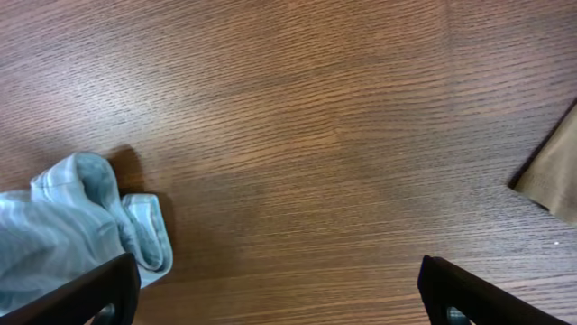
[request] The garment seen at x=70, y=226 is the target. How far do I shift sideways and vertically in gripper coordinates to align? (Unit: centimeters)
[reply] It's 16.2 centimeters left and 6.3 centimeters down.
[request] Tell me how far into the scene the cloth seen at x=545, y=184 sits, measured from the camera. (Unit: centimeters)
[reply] It's about 18.4 centimeters away.
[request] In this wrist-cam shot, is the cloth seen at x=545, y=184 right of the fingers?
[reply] yes
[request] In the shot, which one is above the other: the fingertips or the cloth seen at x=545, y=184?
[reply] In the shot, the cloth seen at x=545, y=184 is above the fingertips.
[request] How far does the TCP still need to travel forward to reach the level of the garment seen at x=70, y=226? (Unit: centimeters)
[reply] Estimated 10.5 centimeters.
